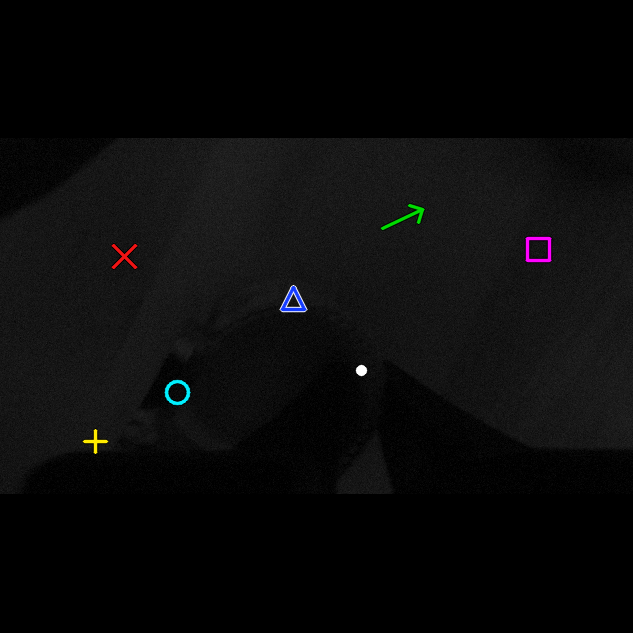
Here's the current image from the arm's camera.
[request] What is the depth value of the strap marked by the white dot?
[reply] About 8.7 centimetres.
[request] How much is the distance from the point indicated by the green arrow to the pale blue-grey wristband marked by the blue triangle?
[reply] Approximately 5.1 centimetres.
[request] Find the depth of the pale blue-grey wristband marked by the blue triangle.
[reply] 8.4 centimetres.
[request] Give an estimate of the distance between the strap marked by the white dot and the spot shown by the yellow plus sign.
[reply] Just about 8.8 centimetres.
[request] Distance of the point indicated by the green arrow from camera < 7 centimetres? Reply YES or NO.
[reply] NO
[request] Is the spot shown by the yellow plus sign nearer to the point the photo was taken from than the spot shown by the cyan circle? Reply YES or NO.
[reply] NO
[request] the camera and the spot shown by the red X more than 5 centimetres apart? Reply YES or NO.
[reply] YES
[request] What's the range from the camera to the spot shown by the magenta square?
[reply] Its depth is about 10.9 centimetres.
